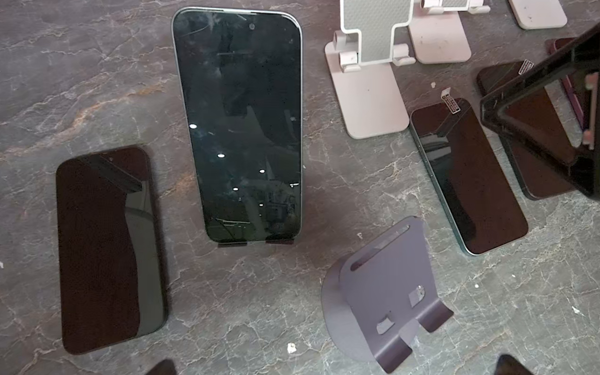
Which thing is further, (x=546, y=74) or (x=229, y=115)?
(x=229, y=115)

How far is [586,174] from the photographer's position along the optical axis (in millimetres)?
123

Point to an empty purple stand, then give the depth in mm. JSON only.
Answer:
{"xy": [381, 300], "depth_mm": 184}

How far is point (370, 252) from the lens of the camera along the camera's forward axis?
0.167 meters

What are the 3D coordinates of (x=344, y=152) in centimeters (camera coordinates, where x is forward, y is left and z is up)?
(31.1, -4.6, 3.1)

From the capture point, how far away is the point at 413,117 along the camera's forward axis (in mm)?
314

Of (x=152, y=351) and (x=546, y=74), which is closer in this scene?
(x=546, y=74)

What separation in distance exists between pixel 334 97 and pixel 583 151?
23.8 cm

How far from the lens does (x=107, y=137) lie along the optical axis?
12.30 inches

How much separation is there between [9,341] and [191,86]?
22.6 centimetres

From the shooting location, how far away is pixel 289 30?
0.184 m

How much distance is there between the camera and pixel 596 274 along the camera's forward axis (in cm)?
27.1

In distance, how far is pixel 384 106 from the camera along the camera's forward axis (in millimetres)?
320

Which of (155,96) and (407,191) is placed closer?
(407,191)

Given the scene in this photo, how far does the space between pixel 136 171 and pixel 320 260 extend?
6.80 inches

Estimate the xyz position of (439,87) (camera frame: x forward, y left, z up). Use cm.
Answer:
(33.8, -15.5, 10.3)

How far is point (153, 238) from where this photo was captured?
0.275 meters
